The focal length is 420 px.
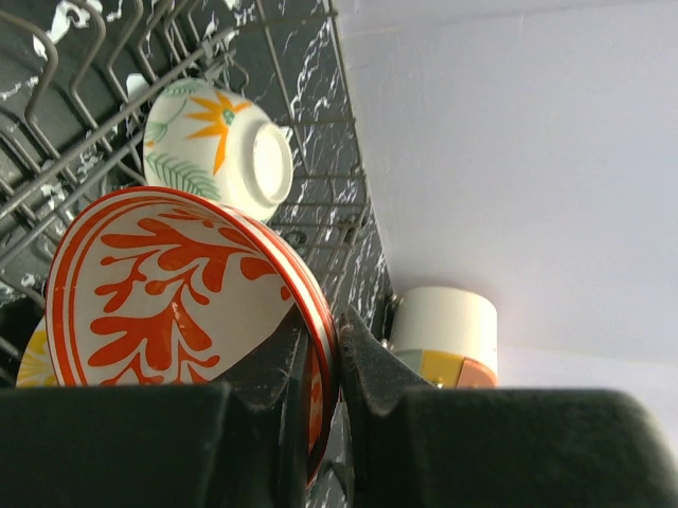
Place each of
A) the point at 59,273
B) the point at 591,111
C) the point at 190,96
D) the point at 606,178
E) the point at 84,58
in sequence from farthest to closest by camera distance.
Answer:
the point at 606,178 > the point at 591,111 > the point at 190,96 > the point at 84,58 > the point at 59,273

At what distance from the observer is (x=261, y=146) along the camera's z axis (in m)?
0.261

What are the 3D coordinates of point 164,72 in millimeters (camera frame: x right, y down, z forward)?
(-108, -119, 266)

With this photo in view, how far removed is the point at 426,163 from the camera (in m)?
0.691

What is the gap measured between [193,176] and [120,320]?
0.110 metres

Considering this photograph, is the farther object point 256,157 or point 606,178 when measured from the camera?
point 606,178

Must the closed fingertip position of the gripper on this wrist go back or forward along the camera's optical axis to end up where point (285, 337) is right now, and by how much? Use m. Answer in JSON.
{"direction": "back", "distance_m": 0.044}

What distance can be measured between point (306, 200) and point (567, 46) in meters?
0.375

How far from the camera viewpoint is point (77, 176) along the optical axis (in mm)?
212

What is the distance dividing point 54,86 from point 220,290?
5.50 inches

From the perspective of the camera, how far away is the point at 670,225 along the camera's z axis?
26.10 inches

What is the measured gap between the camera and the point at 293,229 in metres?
0.464

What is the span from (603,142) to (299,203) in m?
0.458

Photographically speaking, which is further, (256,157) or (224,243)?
(256,157)

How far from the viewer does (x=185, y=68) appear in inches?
10.99

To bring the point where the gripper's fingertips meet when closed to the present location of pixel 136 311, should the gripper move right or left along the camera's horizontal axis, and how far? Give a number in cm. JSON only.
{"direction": "left", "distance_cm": 7.4}

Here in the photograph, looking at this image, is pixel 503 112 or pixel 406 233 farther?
pixel 406 233

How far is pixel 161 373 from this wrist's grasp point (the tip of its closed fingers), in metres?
0.071

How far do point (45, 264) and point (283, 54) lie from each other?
317 millimetres

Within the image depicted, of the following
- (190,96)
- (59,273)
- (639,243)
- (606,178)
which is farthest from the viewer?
(639,243)

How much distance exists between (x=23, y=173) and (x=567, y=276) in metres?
0.874

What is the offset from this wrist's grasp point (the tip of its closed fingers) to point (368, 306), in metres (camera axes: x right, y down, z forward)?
(0.072, 0.076, 0.646)

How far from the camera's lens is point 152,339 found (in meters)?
0.162

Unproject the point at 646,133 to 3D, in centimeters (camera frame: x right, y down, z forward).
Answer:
(43.3, -16.9, 56.3)

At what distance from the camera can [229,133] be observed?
247 mm

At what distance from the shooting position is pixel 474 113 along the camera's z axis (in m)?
0.604

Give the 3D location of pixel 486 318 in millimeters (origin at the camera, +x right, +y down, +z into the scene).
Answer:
(331, 130, 882)
